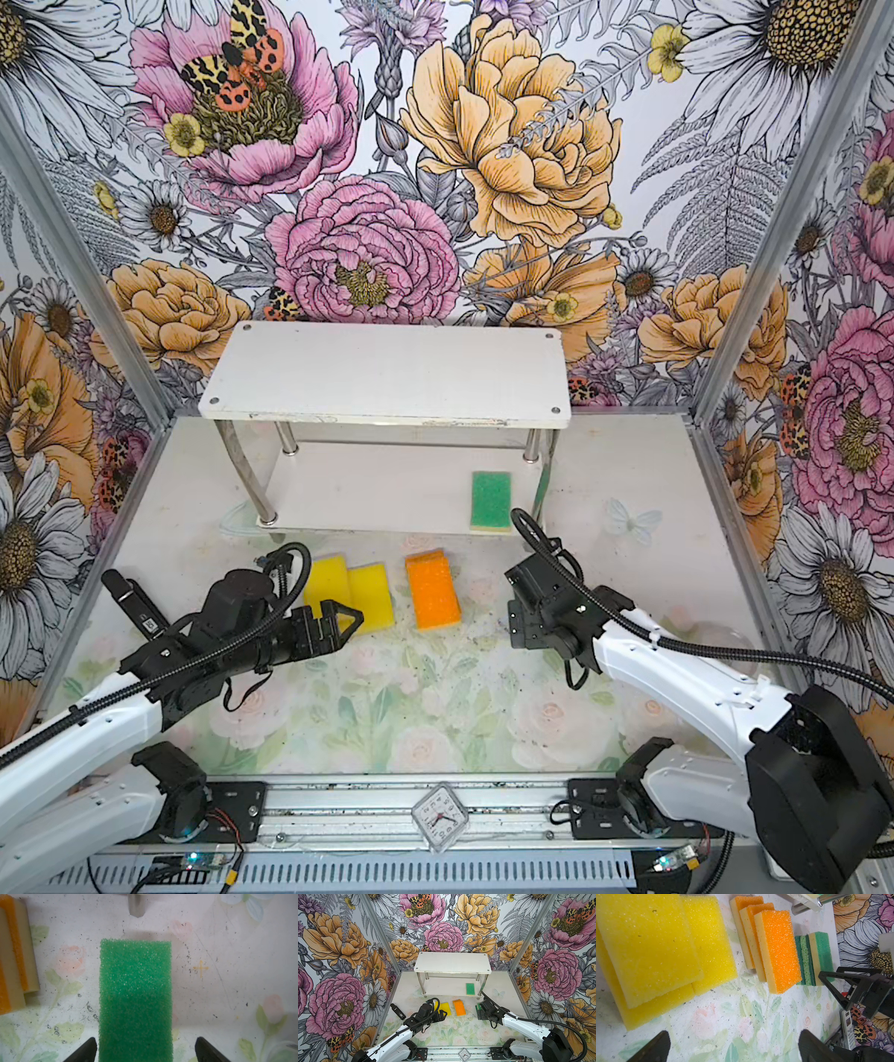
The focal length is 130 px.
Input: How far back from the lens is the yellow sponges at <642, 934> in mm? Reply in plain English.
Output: About 113 mm from the camera.
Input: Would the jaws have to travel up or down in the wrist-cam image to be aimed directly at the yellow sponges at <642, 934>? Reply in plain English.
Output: Up, in the image.
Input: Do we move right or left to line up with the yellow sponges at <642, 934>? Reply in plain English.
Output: For the yellow sponges at <642, 934>, it's left.
